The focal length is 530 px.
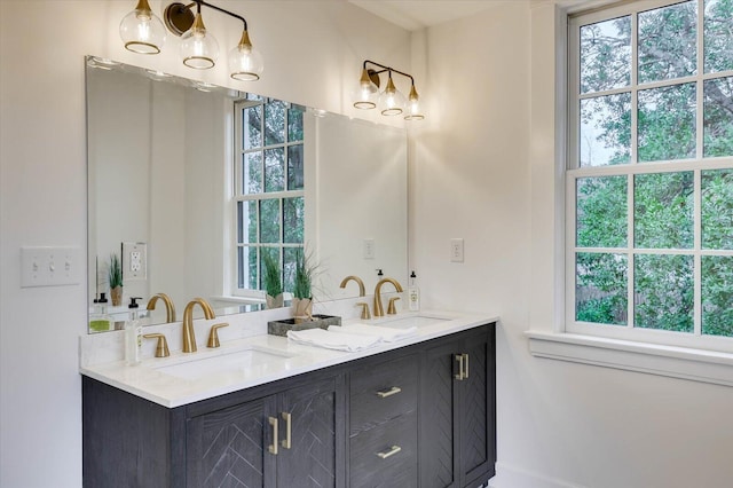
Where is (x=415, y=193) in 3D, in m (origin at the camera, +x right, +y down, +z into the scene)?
(0.27, -0.28, 2.93)

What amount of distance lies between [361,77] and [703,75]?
4.74 feet

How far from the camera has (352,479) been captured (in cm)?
181

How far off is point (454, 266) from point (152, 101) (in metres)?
1.64

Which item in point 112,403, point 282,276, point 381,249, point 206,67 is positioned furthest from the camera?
point 381,249

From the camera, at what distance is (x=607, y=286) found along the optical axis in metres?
2.34

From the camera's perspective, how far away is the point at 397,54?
2855mm

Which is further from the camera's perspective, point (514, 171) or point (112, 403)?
point (514, 171)

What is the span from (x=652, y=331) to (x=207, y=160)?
1.93 metres

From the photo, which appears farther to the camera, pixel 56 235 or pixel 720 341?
pixel 720 341

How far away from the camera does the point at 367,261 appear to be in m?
2.70

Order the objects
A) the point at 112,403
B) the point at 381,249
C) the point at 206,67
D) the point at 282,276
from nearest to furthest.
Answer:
the point at 112,403
the point at 206,67
the point at 282,276
the point at 381,249

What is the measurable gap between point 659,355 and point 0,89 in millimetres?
2461

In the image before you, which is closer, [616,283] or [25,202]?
[25,202]

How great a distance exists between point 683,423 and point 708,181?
97 centimetres

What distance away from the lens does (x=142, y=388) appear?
139 centimetres

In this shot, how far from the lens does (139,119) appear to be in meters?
1.79

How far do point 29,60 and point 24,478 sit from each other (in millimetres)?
1203

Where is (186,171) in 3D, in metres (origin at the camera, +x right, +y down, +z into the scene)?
(-0.66, -0.27, 1.94)

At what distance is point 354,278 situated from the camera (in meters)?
2.62

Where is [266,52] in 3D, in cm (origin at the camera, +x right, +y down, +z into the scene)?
(-41, -79, 219)

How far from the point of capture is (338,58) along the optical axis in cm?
252

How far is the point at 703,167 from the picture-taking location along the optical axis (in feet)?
6.84
